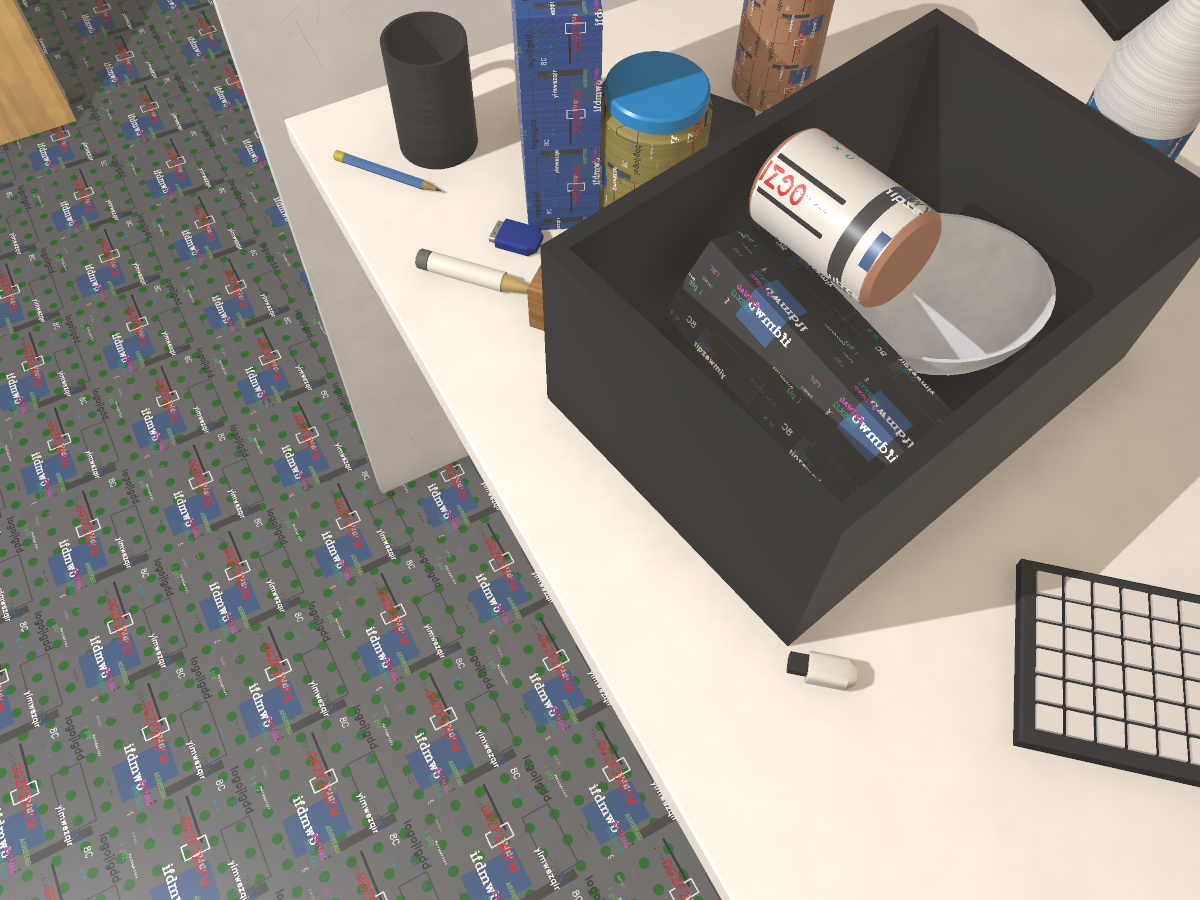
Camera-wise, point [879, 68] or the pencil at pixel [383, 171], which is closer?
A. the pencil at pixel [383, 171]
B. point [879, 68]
B. point [879, 68]
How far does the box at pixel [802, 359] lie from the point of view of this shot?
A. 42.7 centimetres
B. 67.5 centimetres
B. 67.5 centimetres
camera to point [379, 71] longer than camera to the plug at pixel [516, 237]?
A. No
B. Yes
B. Yes
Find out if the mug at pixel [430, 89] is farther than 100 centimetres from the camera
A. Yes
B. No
B. No
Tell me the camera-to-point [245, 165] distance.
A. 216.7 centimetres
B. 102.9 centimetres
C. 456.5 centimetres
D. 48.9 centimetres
A. 216.7 centimetres
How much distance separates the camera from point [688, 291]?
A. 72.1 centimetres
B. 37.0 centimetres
A. 72.1 centimetres
